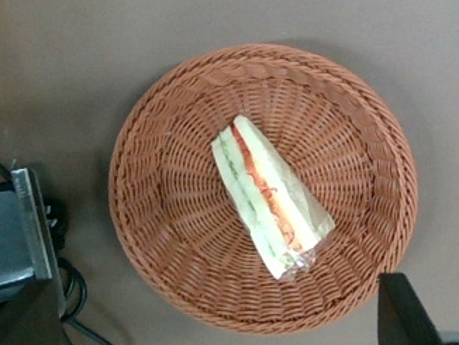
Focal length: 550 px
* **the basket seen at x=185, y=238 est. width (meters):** 0.289
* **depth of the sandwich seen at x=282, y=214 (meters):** 0.462
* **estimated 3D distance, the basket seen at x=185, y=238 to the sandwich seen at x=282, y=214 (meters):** 0.160
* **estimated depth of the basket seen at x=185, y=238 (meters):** 0.573
